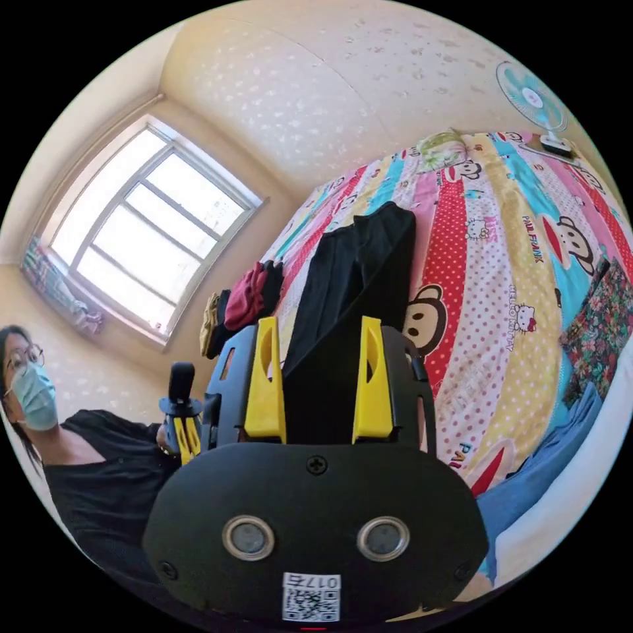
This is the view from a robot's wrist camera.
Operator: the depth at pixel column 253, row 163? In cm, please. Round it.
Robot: 135 cm
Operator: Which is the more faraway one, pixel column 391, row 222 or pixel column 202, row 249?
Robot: Pixel column 202, row 249
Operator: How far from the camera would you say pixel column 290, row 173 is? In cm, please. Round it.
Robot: 138 cm
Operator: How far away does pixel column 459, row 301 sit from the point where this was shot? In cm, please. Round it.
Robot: 28 cm
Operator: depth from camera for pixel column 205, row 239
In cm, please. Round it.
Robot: 148 cm
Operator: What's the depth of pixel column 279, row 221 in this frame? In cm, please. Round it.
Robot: 166 cm
